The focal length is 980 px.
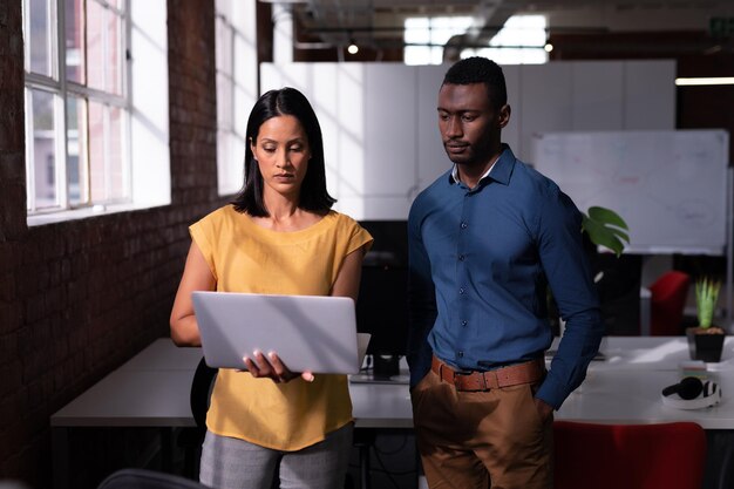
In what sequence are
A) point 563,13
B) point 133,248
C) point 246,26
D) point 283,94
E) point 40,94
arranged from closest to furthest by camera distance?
point 283,94
point 40,94
point 133,248
point 246,26
point 563,13

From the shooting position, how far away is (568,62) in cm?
938

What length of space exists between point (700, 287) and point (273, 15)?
6.89m

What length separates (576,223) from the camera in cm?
216

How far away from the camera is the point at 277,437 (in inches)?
78.5

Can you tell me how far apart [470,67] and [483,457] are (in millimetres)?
854

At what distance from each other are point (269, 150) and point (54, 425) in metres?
1.50

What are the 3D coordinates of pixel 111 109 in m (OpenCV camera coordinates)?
(-1.22, -0.64, 4.70)

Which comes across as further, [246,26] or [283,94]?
[246,26]

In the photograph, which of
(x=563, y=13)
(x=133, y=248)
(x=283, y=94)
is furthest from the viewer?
(x=563, y=13)

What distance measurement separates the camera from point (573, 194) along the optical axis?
8766mm

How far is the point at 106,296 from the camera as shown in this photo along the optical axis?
3879 mm

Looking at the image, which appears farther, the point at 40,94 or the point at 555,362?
the point at 40,94

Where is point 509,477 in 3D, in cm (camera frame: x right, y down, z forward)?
(31, 51, 214)

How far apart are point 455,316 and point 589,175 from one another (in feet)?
22.3

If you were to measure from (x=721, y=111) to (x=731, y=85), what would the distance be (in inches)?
16.3

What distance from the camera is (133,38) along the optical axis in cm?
495

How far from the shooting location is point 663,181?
8.66 m

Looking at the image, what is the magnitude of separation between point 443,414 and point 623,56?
43.0 feet

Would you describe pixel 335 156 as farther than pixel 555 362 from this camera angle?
Yes

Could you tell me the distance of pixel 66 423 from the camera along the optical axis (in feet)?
10.0

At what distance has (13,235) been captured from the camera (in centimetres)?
284

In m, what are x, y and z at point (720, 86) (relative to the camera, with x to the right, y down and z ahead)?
(5.11, -2.29, 14.23)
